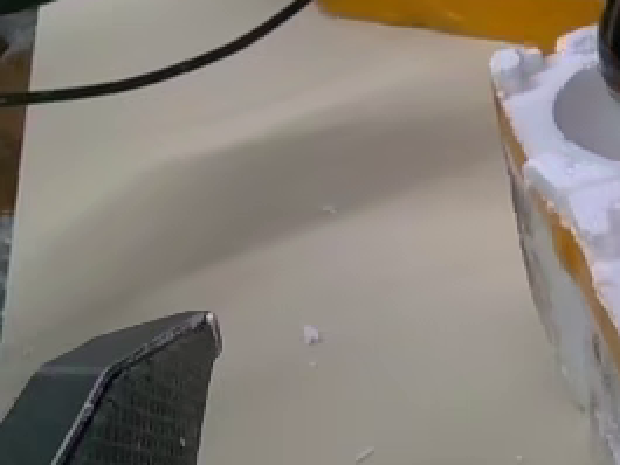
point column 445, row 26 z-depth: 54.3 cm
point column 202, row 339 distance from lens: 9.9 cm
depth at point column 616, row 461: 25.9 cm
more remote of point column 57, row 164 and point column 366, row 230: point column 57, row 164
